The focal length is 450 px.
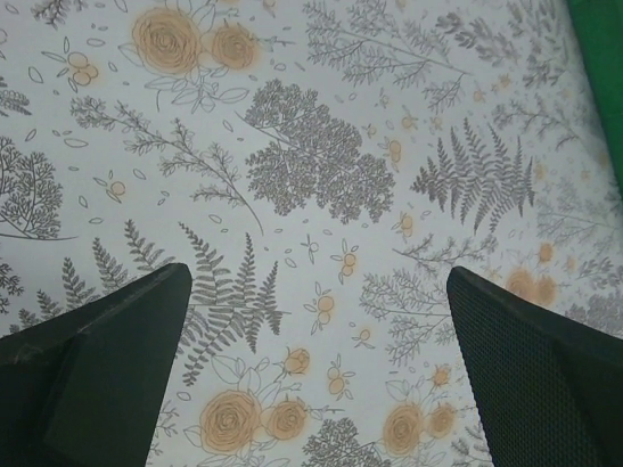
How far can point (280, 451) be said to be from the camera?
11.95 inches

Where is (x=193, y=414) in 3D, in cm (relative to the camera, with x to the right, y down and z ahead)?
(-7.2, 11.0, 27.5)

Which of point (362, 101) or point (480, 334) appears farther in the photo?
point (362, 101)

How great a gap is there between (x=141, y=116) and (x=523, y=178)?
0.344 m

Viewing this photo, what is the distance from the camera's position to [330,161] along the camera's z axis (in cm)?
31.9

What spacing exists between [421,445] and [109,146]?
0.322 m

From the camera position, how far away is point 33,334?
0.290 ft

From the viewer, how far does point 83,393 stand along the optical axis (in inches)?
3.42

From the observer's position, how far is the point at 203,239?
27.6 cm

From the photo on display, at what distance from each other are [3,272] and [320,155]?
0.654 ft

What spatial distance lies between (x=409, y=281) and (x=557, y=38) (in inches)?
12.20

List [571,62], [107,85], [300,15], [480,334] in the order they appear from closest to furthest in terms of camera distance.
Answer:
1. [480,334]
2. [107,85]
3. [300,15]
4. [571,62]

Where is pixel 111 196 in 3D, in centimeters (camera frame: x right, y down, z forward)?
(-11.2, -2.1, 25.1)

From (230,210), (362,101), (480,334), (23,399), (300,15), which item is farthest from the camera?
(362,101)

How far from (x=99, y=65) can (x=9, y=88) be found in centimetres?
4.6

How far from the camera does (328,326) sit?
32.0 cm

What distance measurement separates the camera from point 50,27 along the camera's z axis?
235mm

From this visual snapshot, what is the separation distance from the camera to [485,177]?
0.396 metres

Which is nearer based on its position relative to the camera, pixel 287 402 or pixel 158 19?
pixel 158 19

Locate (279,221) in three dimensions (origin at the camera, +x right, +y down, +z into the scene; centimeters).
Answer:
(-2.1, -0.8, 30.0)

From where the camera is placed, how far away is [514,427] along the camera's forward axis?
9.9cm

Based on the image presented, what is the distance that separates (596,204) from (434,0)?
0.292m

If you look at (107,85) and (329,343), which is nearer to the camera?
(107,85)
